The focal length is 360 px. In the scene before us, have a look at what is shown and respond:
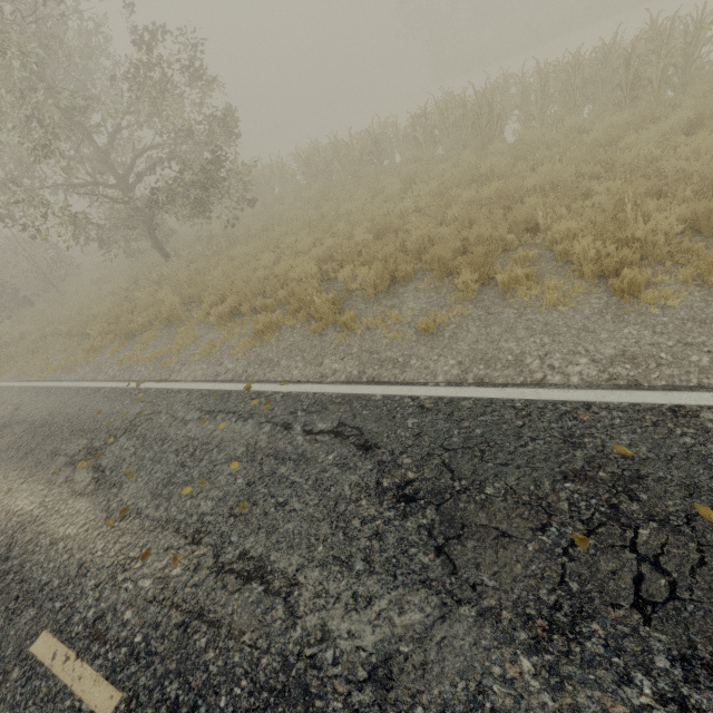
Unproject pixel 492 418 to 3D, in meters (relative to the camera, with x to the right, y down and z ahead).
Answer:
(1.44, 0.65, 3.75)

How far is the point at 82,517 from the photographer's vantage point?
484 centimetres

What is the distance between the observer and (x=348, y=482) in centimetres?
375

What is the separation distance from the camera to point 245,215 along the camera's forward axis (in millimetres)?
17219

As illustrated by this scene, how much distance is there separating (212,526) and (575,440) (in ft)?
12.5

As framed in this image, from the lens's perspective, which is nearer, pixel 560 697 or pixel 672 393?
pixel 560 697

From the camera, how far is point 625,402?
133 inches

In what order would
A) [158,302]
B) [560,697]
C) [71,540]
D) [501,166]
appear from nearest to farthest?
1. [560,697]
2. [71,540]
3. [501,166]
4. [158,302]

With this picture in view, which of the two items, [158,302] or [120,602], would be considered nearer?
[120,602]

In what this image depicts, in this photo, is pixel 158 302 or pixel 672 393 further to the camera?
pixel 158 302

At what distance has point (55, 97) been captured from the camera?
10.2m

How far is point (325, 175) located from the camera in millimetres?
17062

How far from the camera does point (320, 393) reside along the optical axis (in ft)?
16.8

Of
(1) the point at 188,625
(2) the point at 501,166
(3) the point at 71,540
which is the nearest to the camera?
(1) the point at 188,625

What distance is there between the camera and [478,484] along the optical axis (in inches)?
127

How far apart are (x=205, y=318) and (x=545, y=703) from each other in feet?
30.9

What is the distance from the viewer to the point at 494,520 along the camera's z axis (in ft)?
9.67

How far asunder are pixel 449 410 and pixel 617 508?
1.71 metres

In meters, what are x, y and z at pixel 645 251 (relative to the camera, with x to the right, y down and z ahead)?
(4.00, -1.46, 4.94)

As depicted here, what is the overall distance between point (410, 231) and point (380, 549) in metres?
7.74

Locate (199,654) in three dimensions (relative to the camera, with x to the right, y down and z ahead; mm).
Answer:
(-1303, 2482, 2969)

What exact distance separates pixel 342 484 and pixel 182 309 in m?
8.71

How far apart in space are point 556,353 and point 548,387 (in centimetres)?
67
